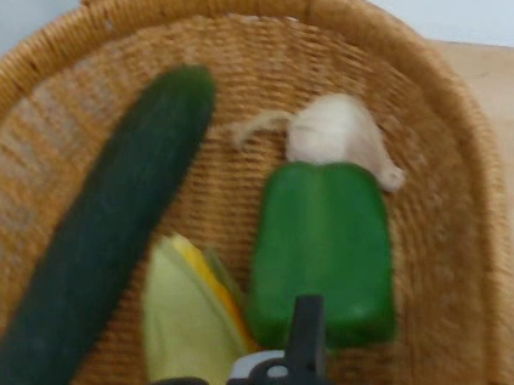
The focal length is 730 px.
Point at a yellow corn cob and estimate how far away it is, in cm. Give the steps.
Position in the image: (185, 313)
Endpoints: (142, 311), (239, 311)
Size in the image = 239 - 142 = 97 px
True size ≈ 4.0 cm
Distance = focal length * true size / size in the image = 730 * 4.0 / 97 = 30.1 cm
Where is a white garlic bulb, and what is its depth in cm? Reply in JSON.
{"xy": [331, 134], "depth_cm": 32.2}
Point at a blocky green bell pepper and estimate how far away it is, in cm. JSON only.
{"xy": [322, 252], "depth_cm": 28.8}
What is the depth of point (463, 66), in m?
0.40
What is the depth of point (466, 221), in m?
0.32
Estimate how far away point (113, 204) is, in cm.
33.1
